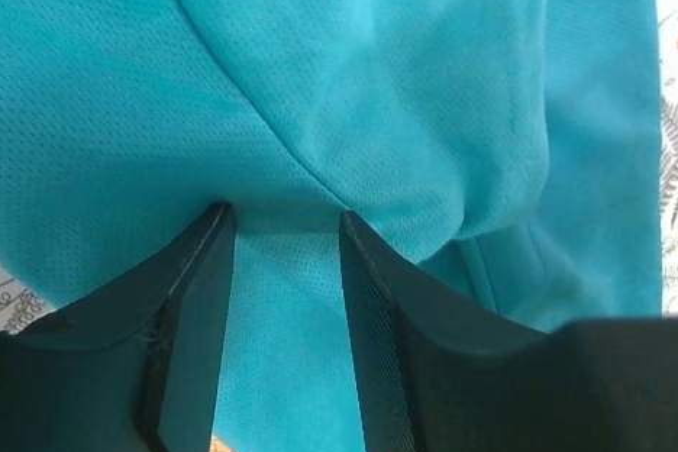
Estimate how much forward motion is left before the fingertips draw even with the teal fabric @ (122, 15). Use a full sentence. The teal fabric lies ahead of the gripper tips, along the gripper axis, by 0.6 in.
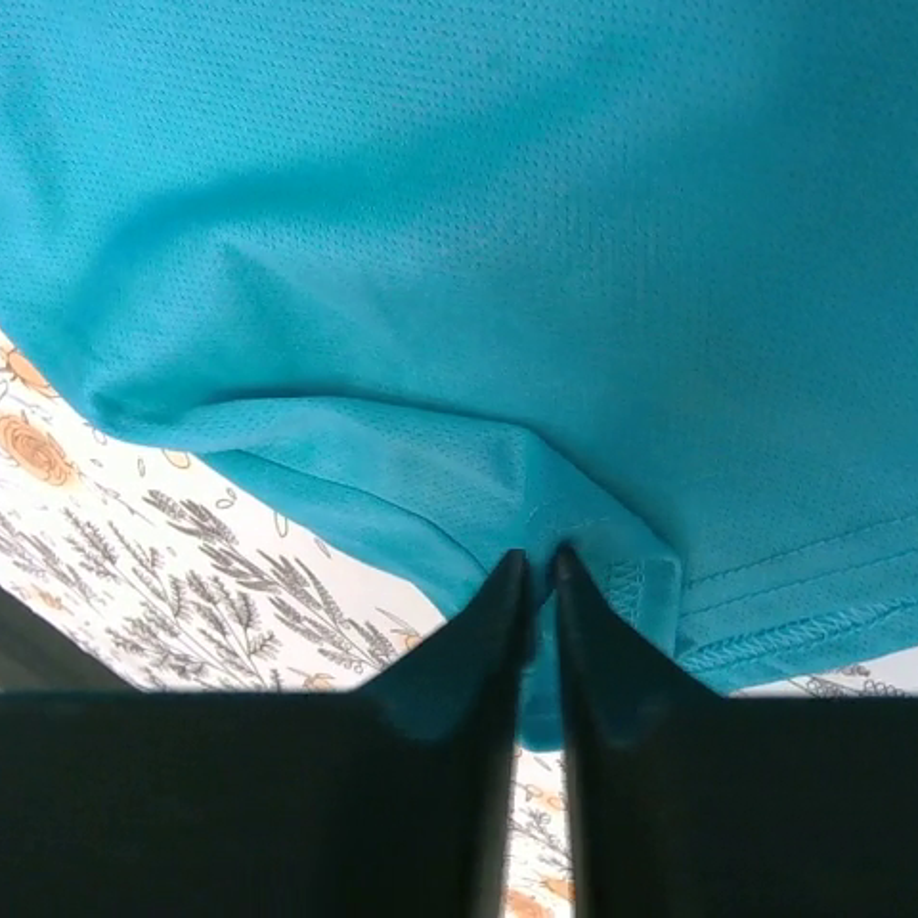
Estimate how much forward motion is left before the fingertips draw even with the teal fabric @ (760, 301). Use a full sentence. The teal fabric lies ahead of the gripper tips, along the gripper axis, by 0.7 in.
